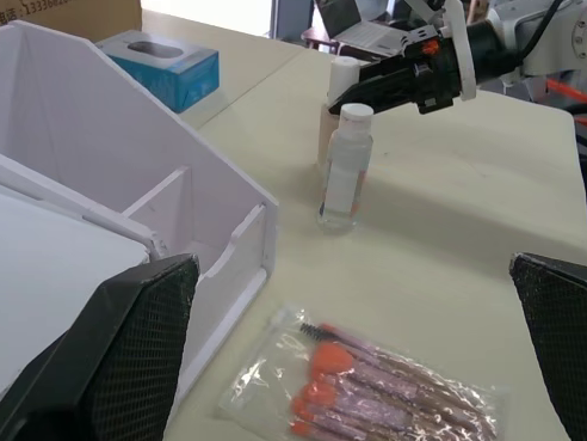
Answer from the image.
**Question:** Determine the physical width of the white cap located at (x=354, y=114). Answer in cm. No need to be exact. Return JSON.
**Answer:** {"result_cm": 2}

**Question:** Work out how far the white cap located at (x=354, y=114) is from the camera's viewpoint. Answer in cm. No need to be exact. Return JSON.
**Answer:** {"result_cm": 32}

